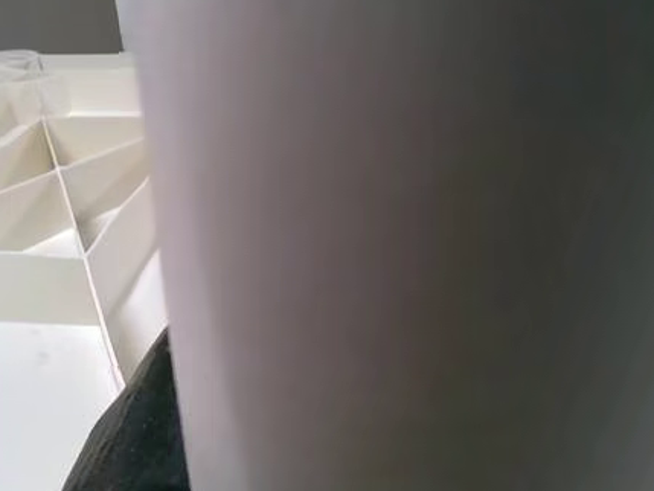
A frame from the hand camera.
Q: Is the camera more than 0.03m away from the spot at 453,311? Yes or no?
A: Yes
Q: How far into the scene is the spot at 523,64, counting from the camera? Answer in a sentence.
A: Measured from the camera, the spot at 523,64 is 0.043m away.
Q: Can you tell how far the spot at 537,327 is from the camera? Answer in a sentence.
A: The spot at 537,327 has a depth from the camera of 0.051m.
Q: distance from the spot at 453,311 to the spot at 462,43? Answer in a sentence.
A: The distance of the spot at 453,311 from the spot at 462,43 is about 0.021m.
